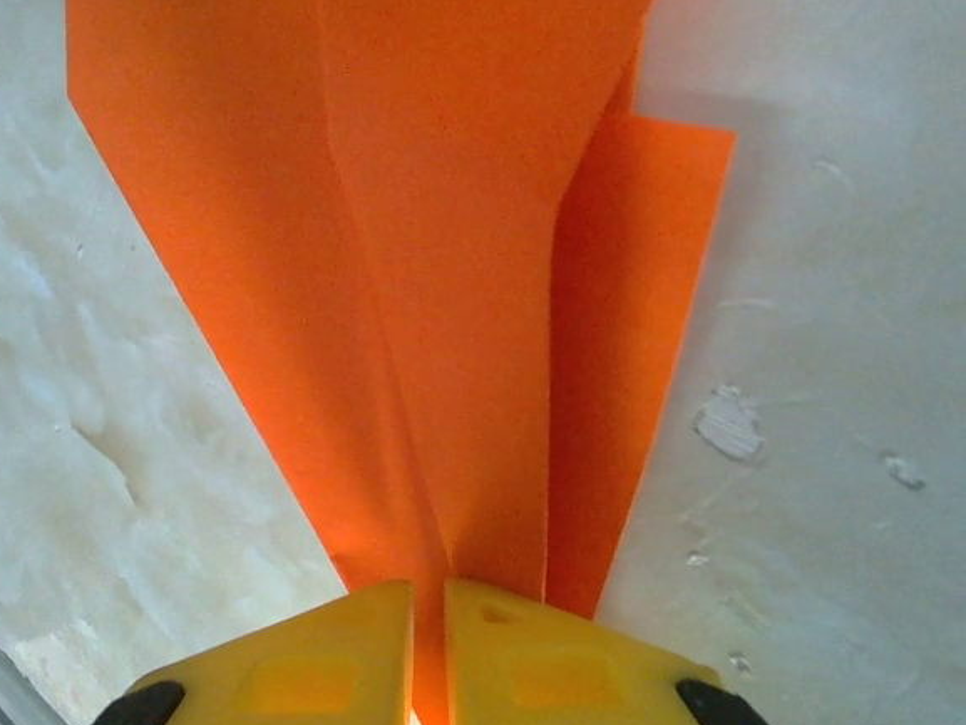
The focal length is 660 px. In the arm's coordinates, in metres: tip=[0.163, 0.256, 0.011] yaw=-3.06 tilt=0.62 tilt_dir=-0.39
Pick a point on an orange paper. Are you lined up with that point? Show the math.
Orange paper: pixel (342, 144)
Spot straight below the gripper: (448, 602)
Offset right in the image ≈ -0.015 m
Offset up in the image ≈ 0.065 m
Image right, in the arm's axes = (cos(yaw), sin(yaw)) = (cos(-3.06), sin(-3.06)) = (-0.997, -0.082)
Image up, in the arm's axes = (-sin(yaw), cos(yaw)) = (0.082, -0.997)
Move = offset right × image right + offset up × image up = -0.015 × (-0.997, -0.082) + 0.065 × (0.082, -0.997) = (0.020, -0.064) m
Target = tip + move = (0.163, 0.256) + (0.020, -0.064) = (0.183, 0.192) m
Length of the move = √(0.020² + (-0.064)²) = 0.067 m
Lined up (within 0.02 m)? 0.067 ≥ 0.02, so no
